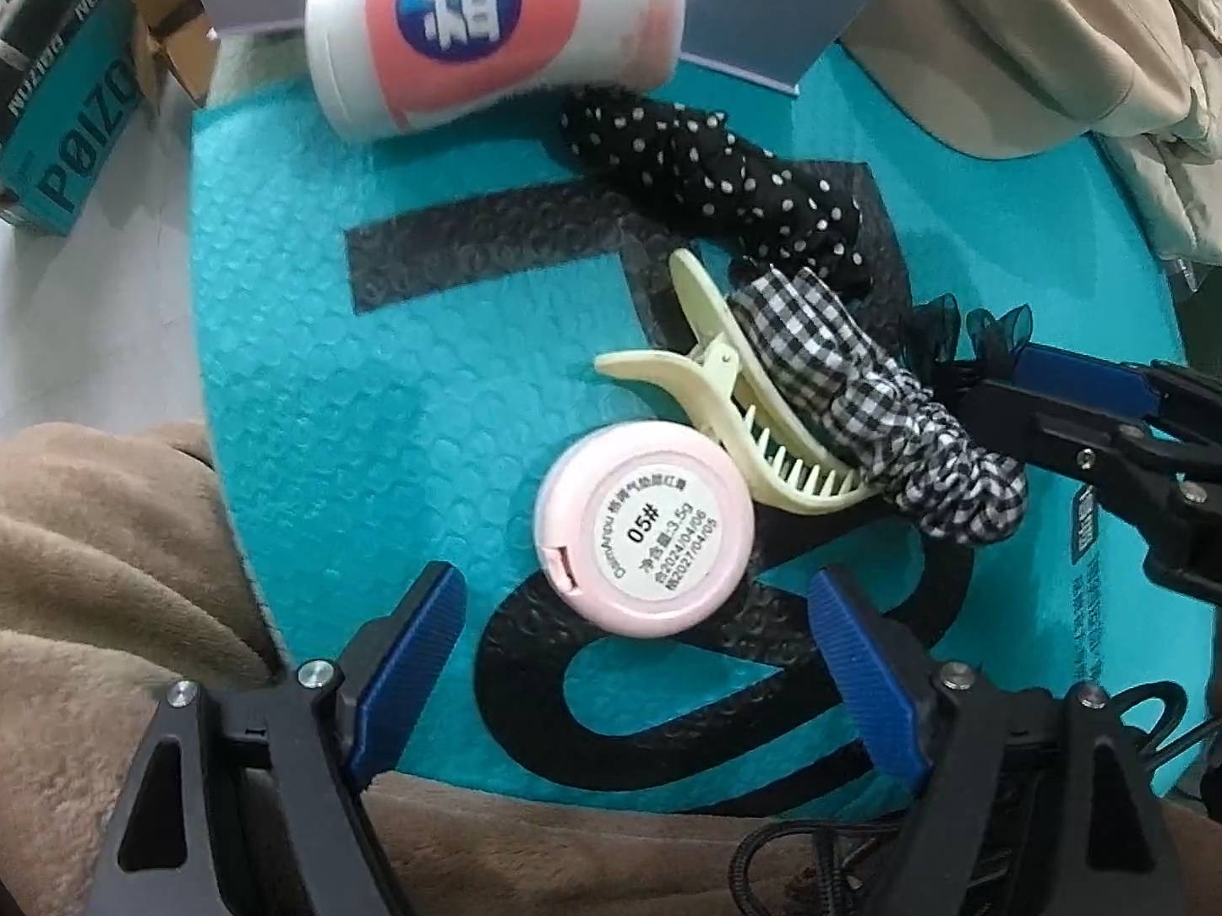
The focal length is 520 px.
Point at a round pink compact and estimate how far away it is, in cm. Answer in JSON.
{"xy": [643, 516], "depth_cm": 11.7}
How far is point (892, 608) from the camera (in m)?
0.165
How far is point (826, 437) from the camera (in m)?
0.135
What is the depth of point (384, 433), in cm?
11.9
